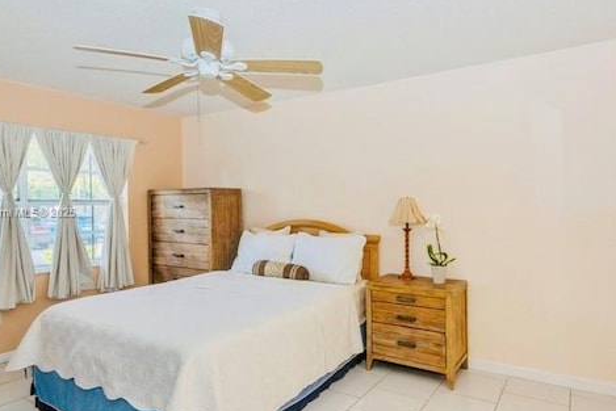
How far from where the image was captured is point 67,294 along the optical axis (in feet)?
12.8

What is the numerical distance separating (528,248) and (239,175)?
291 centimetres

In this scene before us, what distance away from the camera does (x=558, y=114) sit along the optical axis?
2.83 metres

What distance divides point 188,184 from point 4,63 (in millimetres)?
2197

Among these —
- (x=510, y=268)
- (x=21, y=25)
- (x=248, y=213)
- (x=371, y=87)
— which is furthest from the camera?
(x=248, y=213)

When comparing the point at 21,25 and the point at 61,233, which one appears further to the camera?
the point at 61,233

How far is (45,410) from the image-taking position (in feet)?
8.51

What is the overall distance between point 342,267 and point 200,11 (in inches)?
81.2

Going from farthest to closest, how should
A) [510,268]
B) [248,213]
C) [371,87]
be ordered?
[248,213], [371,87], [510,268]

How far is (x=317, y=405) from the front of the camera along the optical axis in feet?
8.80

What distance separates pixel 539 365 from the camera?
2.91 meters

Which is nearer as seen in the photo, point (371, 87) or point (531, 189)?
point (531, 189)

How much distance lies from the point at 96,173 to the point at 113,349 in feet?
8.94

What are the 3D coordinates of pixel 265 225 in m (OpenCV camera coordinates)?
(-0.43, 0.21, 4.34)

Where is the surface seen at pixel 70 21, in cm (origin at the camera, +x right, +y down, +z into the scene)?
(-133, -103, 242)

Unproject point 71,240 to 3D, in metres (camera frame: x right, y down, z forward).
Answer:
(-2.18, 0.33, 3.94)

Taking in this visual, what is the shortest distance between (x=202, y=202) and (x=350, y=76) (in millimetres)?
1911

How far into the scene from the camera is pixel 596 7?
221 centimetres

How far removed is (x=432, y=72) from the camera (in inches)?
130

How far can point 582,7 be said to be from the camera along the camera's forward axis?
2.22 m

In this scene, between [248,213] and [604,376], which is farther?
[248,213]

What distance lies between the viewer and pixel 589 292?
107 inches

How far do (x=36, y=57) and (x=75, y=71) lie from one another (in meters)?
0.33
